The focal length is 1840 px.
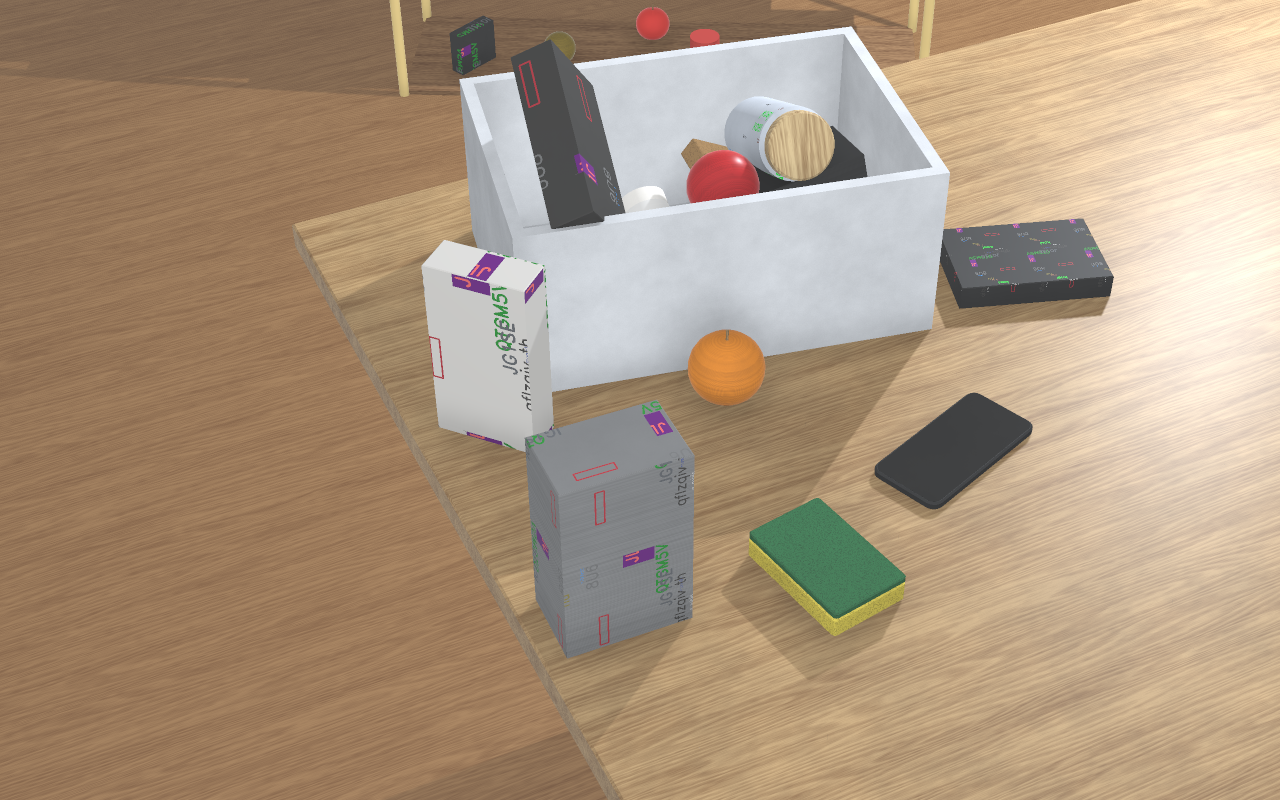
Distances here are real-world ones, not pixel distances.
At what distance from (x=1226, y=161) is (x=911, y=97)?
0.334m

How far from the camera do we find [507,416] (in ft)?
5.063

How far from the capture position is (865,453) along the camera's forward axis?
155.7 cm

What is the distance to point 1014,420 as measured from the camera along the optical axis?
1574 millimetres

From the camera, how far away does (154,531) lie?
7.793ft

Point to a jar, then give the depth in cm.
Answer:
(780, 138), 157.7 cm

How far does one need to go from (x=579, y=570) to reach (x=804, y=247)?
1.332 feet

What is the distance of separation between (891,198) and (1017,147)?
1.280ft

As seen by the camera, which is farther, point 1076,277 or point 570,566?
point 1076,277

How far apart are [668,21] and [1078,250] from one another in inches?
66.05

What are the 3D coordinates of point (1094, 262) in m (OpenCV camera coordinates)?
(0.424, -0.128, 1.719)

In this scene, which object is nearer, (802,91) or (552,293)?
(552,293)

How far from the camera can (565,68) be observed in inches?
62.47

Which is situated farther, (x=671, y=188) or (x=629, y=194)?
(x=671, y=188)

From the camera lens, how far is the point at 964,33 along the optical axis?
3327 millimetres

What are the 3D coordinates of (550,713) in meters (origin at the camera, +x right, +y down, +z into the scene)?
(-0.104, 0.364, 2.140)

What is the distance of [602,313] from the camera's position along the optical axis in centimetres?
158.0

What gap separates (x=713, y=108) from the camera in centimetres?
177.4

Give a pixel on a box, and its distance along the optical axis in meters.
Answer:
(1024, 263), 1.719 meters
